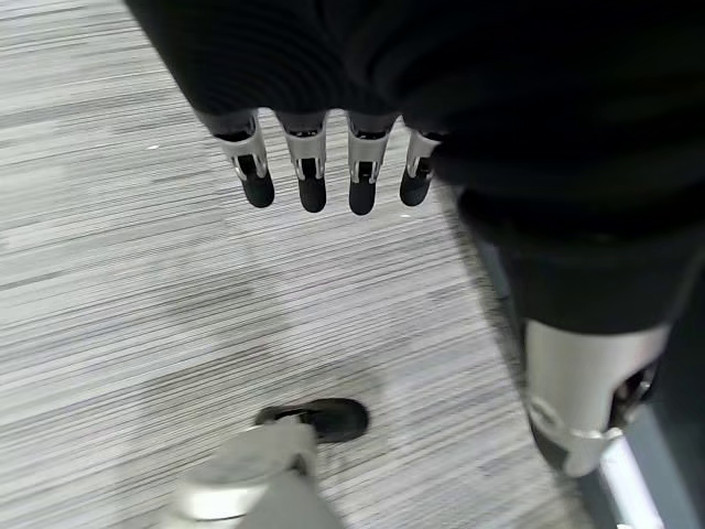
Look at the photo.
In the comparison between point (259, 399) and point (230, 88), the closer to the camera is point (230, 88).
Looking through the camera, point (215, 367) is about 55.8 centimetres away.
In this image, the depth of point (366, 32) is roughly 5.5 centimetres.
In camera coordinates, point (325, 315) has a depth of 60.8 centimetres.
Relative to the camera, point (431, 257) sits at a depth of 67.2 centimetres.
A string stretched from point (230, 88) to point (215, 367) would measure 55.1 centimetres.
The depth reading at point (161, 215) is 61.3 centimetres.
